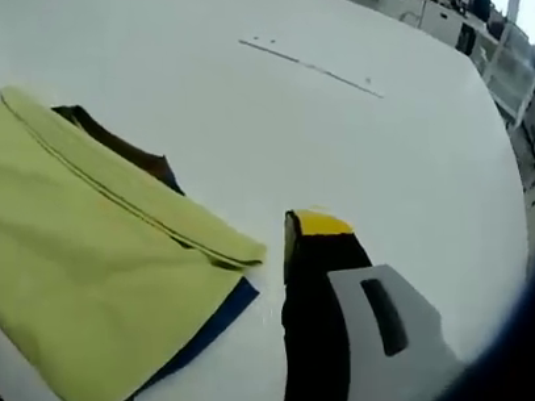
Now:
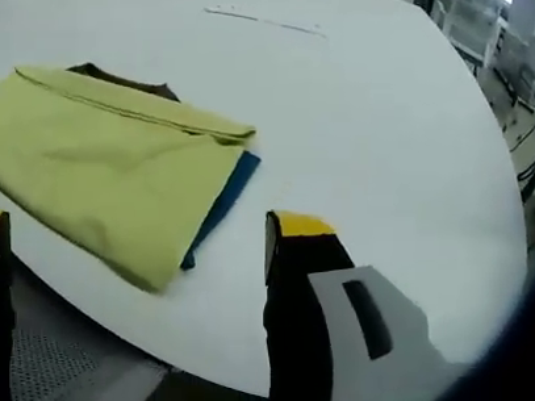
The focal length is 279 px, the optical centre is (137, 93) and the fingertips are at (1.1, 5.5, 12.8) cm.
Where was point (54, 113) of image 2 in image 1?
[27, 168]
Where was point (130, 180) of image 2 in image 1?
[95, 297]
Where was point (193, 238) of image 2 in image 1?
[141, 385]
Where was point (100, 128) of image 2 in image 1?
[74, 206]
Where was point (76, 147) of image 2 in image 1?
[41, 228]
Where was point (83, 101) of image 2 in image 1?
[61, 160]
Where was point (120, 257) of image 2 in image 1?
[60, 390]
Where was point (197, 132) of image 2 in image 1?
[189, 244]
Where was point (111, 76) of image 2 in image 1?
[100, 130]
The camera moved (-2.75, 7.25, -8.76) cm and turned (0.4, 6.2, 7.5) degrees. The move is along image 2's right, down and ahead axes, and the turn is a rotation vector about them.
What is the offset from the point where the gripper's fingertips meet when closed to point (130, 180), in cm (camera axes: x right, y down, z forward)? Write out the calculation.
In image 1: (95, 297)
Lens distortion: too large to triangulate
Depth ≈ 24.3 cm
Right of the camera ≈ -0.6 cm
Down from the camera ≈ 7.8 cm
From the fingertips = (right, down, depth) - fingertips = (-0.6, 7.8, 24.3) - (1.1, 5.5, 12.8) = (-1.7, 2.3, 11.5) cm
Would the fingertips close on that exact spot? no
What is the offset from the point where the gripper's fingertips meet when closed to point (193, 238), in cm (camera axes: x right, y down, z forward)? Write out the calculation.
In image 1: (141, 385)
Lens distortion: too large to triangulate
Depth ≈ 19.3 cm
Right of the camera ≈ 4.4 cm
Down from the camera ≈ 11.3 cm
From the fingertips = (right, down, depth) - fingertips = (4.4, 11.3, 19.3) - (1.1, 5.5, 12.8) = (3.3, 5.8, 6.5) cm
Would the fingertips close on that exact spot? no
